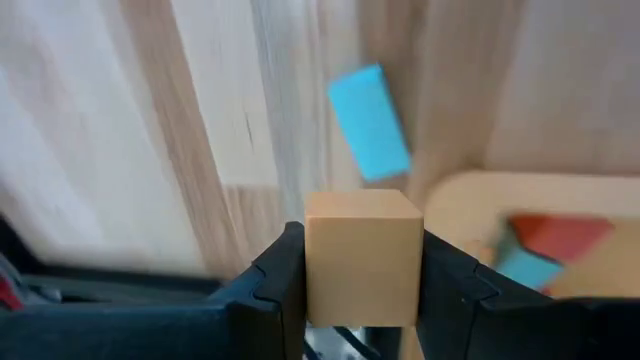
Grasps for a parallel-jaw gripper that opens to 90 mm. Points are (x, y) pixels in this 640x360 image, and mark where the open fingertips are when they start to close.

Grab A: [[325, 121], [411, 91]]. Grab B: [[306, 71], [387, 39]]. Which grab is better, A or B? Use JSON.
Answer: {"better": "A", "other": "slips"}

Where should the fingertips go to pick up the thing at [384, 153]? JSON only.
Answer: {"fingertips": [[331, 135], [417, 109]]}

